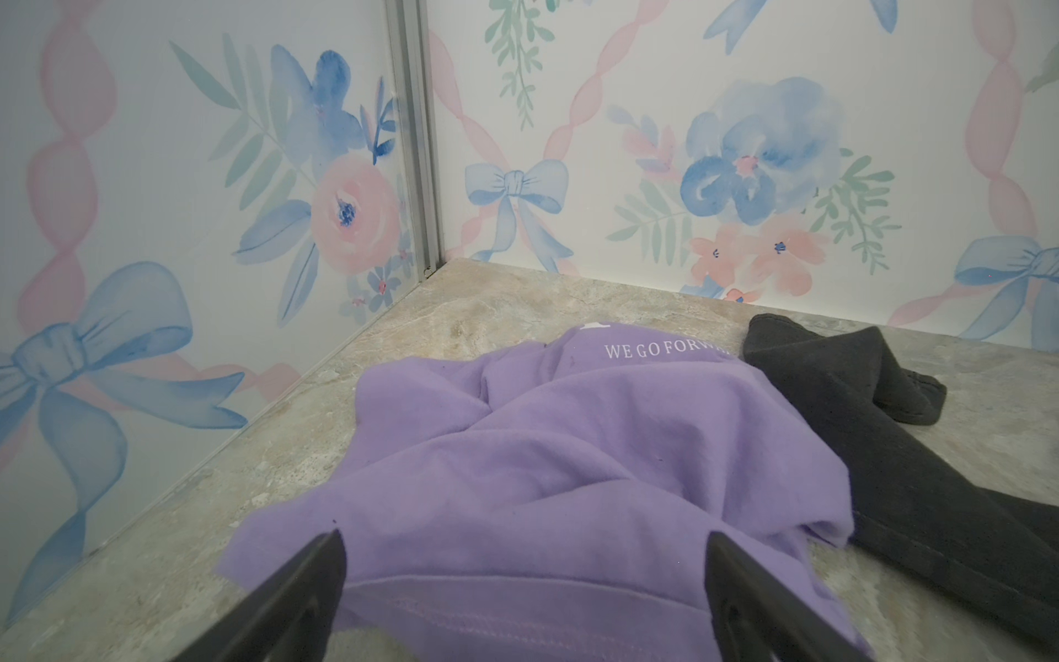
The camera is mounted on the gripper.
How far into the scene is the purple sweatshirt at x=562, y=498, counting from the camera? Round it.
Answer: About 0.15 m.
